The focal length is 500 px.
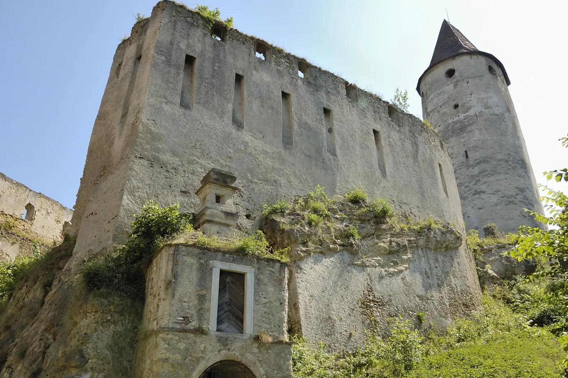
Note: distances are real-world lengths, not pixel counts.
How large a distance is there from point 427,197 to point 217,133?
929 cm

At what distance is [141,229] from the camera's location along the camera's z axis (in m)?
10.2

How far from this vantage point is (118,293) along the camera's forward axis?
960 centimetres

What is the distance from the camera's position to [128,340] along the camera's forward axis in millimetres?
9095

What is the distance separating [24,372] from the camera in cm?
915

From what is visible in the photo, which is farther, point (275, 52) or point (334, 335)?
point (275, 52)

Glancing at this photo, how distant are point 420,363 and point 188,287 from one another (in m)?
5.63

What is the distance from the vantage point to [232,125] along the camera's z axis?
13957 millimetres

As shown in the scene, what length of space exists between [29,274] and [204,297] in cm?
628

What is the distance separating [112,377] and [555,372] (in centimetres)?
844

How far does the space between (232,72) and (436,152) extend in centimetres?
1046

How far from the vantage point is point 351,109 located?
1790 cm

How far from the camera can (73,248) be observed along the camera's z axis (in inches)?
461

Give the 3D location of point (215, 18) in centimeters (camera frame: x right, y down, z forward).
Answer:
(-204, -512, 1511)

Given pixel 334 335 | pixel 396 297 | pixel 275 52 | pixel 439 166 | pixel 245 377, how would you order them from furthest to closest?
pixel 439 166
pixel 275 52
pixel 396 297
pixel 334 335
pixel 245 377

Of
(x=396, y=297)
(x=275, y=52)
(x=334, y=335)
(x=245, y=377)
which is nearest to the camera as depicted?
(x=245, y=377)

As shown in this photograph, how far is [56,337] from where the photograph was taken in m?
9.09

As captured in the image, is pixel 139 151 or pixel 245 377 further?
pixel 139 151

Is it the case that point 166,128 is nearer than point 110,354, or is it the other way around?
point 110,354

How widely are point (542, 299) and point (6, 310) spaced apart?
15.3 metres

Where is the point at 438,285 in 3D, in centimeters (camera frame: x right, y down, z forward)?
(459, 284, 1492)

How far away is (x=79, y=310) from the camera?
364 inches

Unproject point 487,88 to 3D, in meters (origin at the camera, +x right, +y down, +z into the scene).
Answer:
(11.36, -5.59, 28.01)
